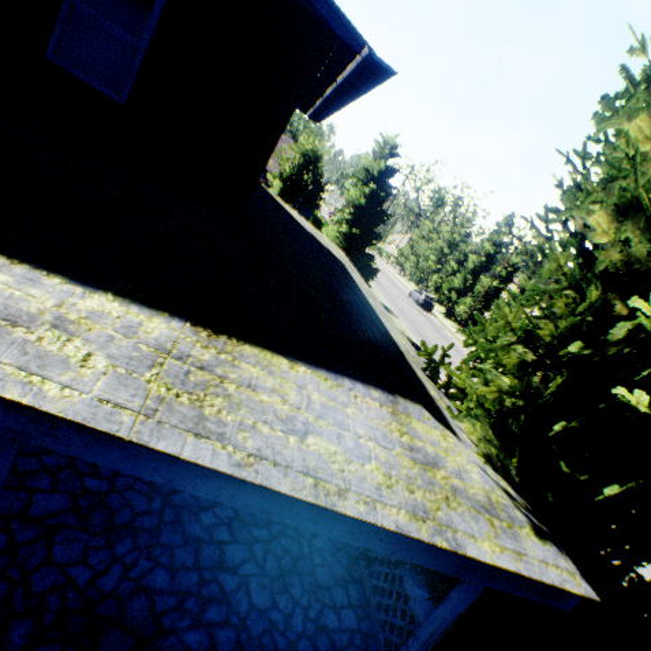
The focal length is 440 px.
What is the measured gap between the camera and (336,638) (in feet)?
19.3

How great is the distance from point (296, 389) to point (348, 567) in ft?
14.8

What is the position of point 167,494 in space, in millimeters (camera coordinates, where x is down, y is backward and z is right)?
(2625, -6770, -2396)

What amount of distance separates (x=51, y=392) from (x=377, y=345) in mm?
4823

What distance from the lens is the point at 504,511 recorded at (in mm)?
4789

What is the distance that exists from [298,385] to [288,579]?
370cm

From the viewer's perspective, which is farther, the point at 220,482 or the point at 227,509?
the point at 227,509

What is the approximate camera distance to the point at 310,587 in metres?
6.46

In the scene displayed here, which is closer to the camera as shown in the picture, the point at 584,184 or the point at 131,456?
the point at 131,456

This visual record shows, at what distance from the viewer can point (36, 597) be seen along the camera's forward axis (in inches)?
184

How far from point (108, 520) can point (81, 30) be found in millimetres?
15455

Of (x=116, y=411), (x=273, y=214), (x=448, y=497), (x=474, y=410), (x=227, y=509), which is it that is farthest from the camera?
(x=273, y=214)

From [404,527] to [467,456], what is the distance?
1963 millimetres

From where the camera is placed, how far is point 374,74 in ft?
22.9

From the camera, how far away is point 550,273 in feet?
18.1

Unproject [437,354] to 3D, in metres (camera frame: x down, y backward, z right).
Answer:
(2.10, -29.85, 7.92)

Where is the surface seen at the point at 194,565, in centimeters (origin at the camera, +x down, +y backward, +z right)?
(328, -588, -176)

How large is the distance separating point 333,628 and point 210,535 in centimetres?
225

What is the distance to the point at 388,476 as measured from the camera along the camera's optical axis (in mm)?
4178

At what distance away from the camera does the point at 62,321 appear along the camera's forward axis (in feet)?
11.9

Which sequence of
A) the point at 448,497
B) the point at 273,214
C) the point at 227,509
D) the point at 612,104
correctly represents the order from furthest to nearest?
the point at 273,214, the point at 227,509, the point at 612,104, the point at 448,497

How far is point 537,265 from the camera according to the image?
671 cm

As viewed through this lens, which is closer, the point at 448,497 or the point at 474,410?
the point at 448,497
